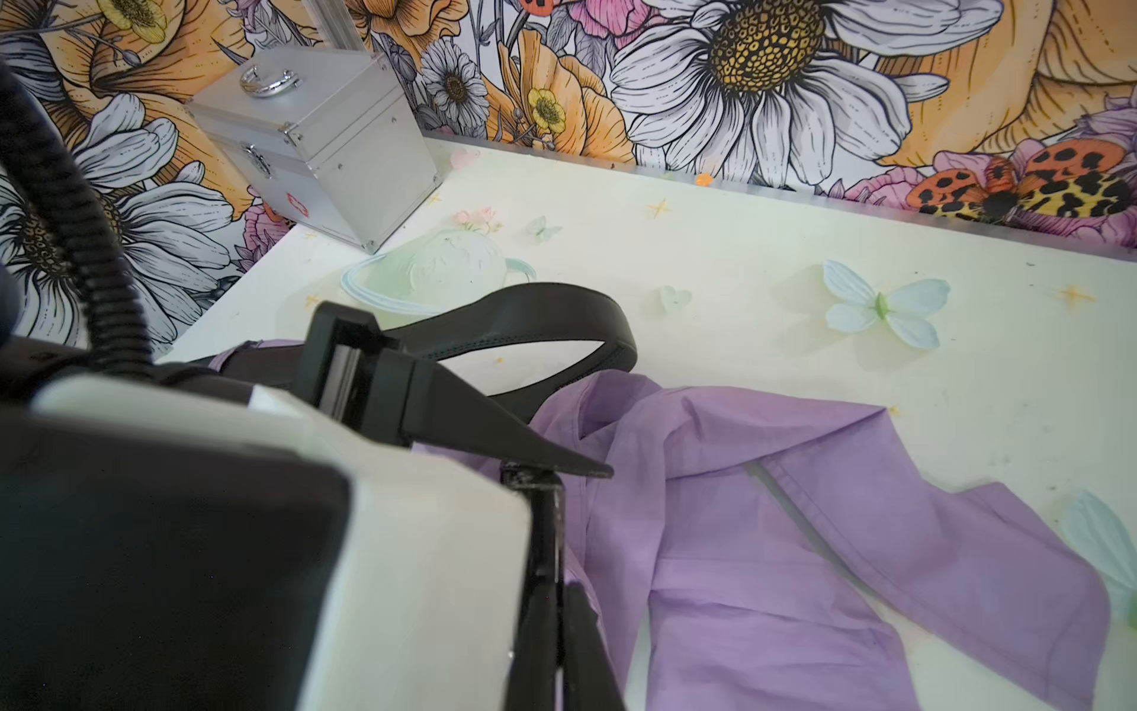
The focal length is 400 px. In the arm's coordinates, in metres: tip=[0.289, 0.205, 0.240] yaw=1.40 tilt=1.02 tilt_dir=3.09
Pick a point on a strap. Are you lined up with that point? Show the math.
Strap: at (511, 314)
Spot straight below the gripper: (560, 598)
Offset right in the image: about -0.035 m
Offset up in the image: about 0.123 m
Image right, in the arm's axes = (cos(yaw), sin(yaw)) = (cos(1.40), sin(1.40)) = (0.170, 0.985)
Image up, in the arm's axes = (-sin(yaw), cos(yaw)) = (-0.985, 0.170)
Move = offset right * image right + offset up * image up = -0.035 * (0.170, 0.985) + 0.123 * (-0.985, 0.170) = (-0.127, -0.014) m
Goal = tip + move = (0.289, 0.205) + (-0.127, -0.014) = (0.162, 0.191) m
Length of the move = sqrt((-0.127)^2 + (-0.014)^2) = 0.128 m
Lined up (within 0.02 m)? 0.128 >= 0.02, so no
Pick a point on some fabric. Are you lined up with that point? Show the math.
Fabric: at (684, 541)
Spot straight below the gripper: (560, 598)
Offset right in the image: about 0.051 m
Offset up in the image: about 0.046 m
Image right, in the arm's axes = (cos(yaw), sin(yaw)) = (cos(1.40), sin(1.40)) = (0.170, 0.985)
Image up, in the arm's axes = (-sin(yaw), cos(yaw)) = (-0.985, 0.170)
Move = offset right * image right + offset up * image up = 0.051 * (0.170, 0.985) + 0.046 * (-0.985, 0.170) = (-0.037, 0.058) m
Goal = tip + move = (0.289, 0.205) + (-0.037, 0.058) = (0.252, 0.263) m
Length of the move = sqrt((-0.037)^2 + 0.058^2) = 0.069 m
Lined up (within 0.02 m)? 0.069 >= 0.02, so no
